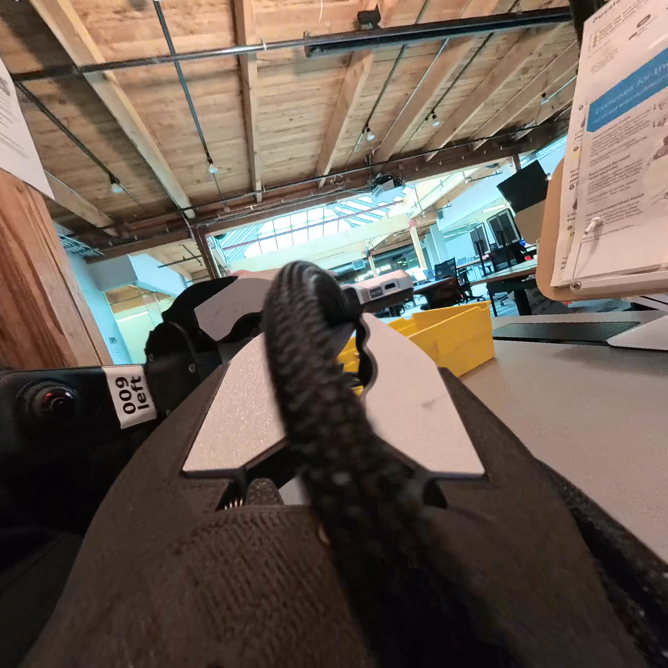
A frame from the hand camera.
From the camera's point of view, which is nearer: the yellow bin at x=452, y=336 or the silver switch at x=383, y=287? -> silver switch
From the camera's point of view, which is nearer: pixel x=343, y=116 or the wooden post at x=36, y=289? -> wooden post at x=36, y=289
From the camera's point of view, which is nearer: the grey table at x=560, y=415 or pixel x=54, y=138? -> grey table at x=560, y=415
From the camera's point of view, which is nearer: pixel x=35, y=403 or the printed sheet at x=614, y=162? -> pixel x=35, y=403
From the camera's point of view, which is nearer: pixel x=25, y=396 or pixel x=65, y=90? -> pixel x=25, y=396
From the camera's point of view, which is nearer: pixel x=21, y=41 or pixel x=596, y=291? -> pixel x=596, y=291
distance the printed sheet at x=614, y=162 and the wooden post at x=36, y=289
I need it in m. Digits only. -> 1.108
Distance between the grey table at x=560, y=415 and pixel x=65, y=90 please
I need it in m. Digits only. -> 4.022
